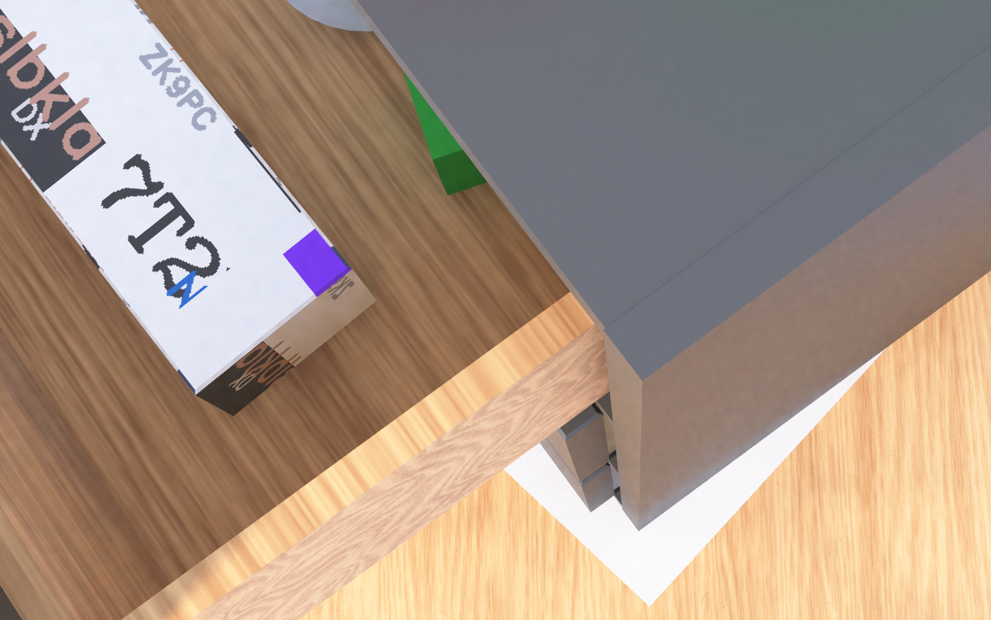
### Distance, point column 335, row 596 to point column 591, row 79? Give it in centimetres. No need to be exact. Reply in plain English.
Best guess: 43 centimeters.

### Quick one: depth of point column 647, row 516? Give it in centimetres. No need to be exact. Reply in plain English.
Estimated at 64 centimeters.

### So how far away from us is point column 335, row 596 in this picture? Give it in centimetres. No need to be exact. Reply in plain English.
Depth: 69 centimeters.

